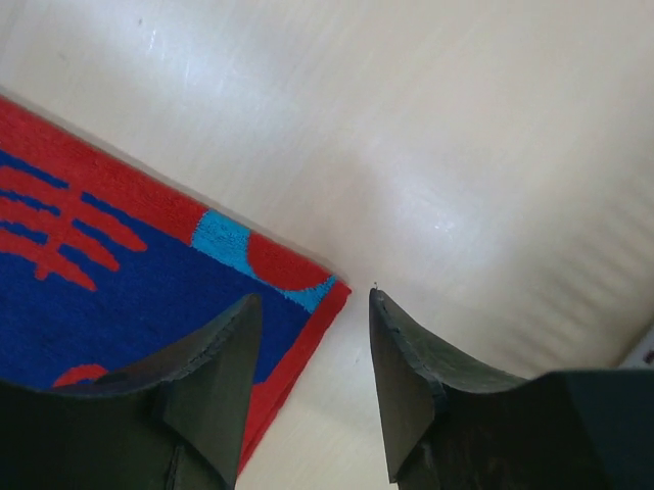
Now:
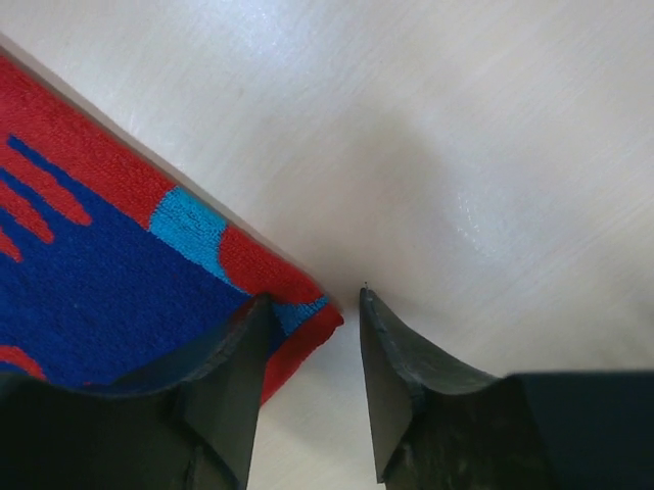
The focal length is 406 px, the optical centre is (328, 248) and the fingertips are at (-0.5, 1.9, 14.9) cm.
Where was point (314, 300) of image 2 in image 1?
[326, 280]
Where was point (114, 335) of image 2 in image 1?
[174, 337]
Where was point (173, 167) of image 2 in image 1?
[207, 198]
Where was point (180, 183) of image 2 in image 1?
[213, 208]
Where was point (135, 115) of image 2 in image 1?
[177, 165]
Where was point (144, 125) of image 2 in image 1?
[184, 171]
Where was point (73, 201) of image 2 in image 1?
[132, 234]
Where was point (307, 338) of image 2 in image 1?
[325, 312]
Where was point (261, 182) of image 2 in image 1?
[274, 201]
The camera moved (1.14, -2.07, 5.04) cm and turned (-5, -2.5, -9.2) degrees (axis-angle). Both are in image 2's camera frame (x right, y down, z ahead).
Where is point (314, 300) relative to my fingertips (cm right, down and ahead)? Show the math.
Same point in image 1: (326, 280)
Lens distortion: small
Without the rotation = (326, 280) rotated by (5, 2.5, 9.2) degrees = (341, 245)
Parallax in y = 245 − 300 = -55 px
Pixels from centre = 245 − 248 = -3 px
Depth = (focal length × move down − pixels from centre × move ahead) / parallax = (406 × (-2.07) − (-3) × 5.04) / (-55) = (-840.42 − (-15.12)) / (-55) = -825.3 / (-55) = 15.0 cm
Right of the camera = (x − centre x) × depth / focal length = (314 − 328) × 15.0 / 406 = -0.5 cm
Down from the camera = (y − centre y) × depth / focal length = (300 − 248) × 15.0 / 406 = 1.9 cm
From the fingertips = (right, down, depth) − fingertips = (-0.5, 1.9, 15.0) − (-0.5, 1.9, 14.9) = (0.0, 0.0, 0.1) cm
Between the fingers? yes
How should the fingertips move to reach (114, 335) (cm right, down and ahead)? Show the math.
Same point in image 1: (174, 337)
Lens distortion: small
Without the rotation = (174, 337) rotated by (5, 2.5, 9.2) degrees = (187, 276)
Parallax in x = 187 − 114 = 73 px
Pixels from centre = 187 − 328 = -141 px
Depth = (focal length × move right − pixels from centre × move ahead) / parallax = (406 × 1.14 − (-141) × 5.04) / 73 = (462.84 − (-710.64)) / 73 = 1173.48 / 73 = 16.1 cm
Right of the camera = (x − centre x) × depth / focal length = (114 − 328) × 16.1 / 406 = -8.5 cm
Down from the camera = (y − centre y) × depth / focal length = (335 − 248) × 16.1 / 406 = 3.5 cm
From the fingertips = (right, down, depth) − fingertips = (-8.5, 3.5, 16.1) − (-0.5, 1.9, 14.9) = (-8.0, 1.6, 1.2) cm
Between the fingers? no
